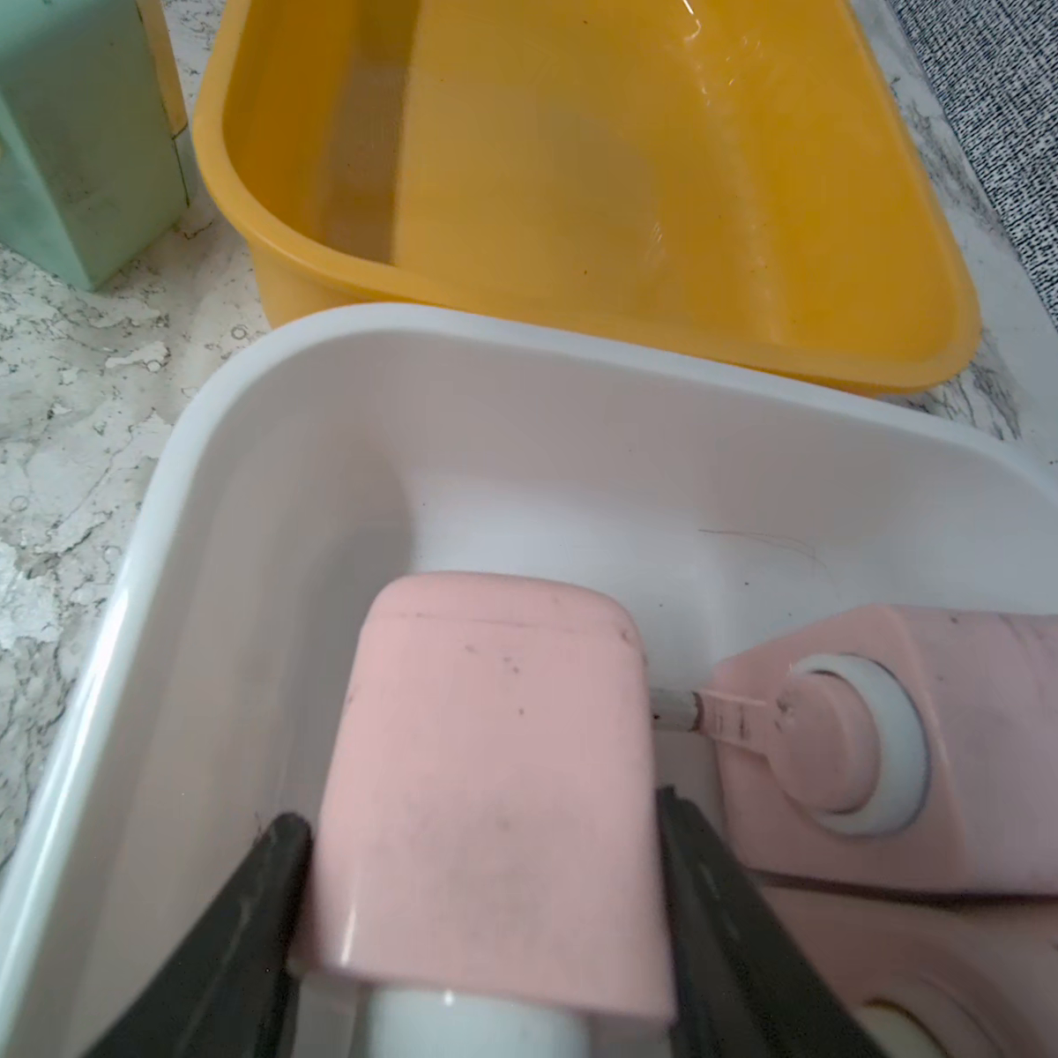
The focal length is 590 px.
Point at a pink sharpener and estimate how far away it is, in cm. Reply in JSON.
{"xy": [487, 846], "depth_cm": 7.5}
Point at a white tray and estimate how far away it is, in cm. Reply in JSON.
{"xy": [404, 438], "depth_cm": 17.5}
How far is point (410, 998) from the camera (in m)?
0.067
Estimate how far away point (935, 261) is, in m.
0.209
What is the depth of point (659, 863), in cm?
7.9
